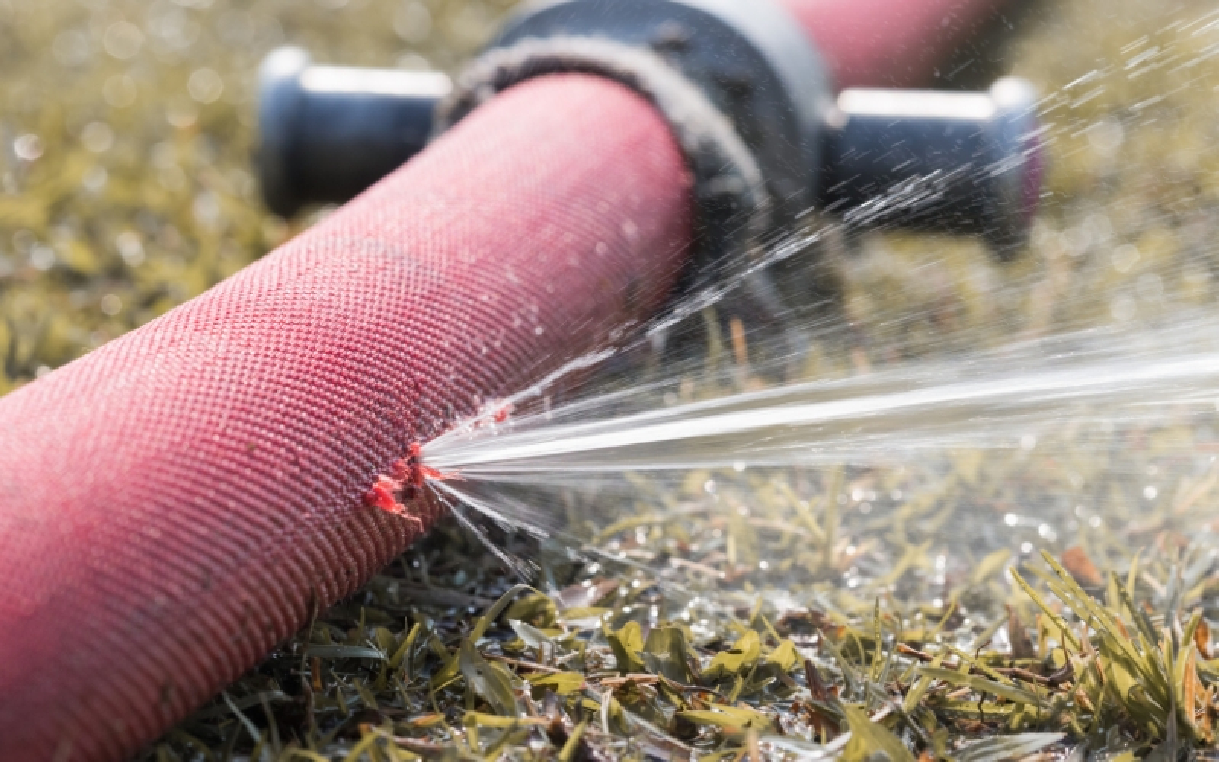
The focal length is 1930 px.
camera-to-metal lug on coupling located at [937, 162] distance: 37 cm
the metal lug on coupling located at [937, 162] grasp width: 3 cm
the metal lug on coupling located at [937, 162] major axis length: 4 cm
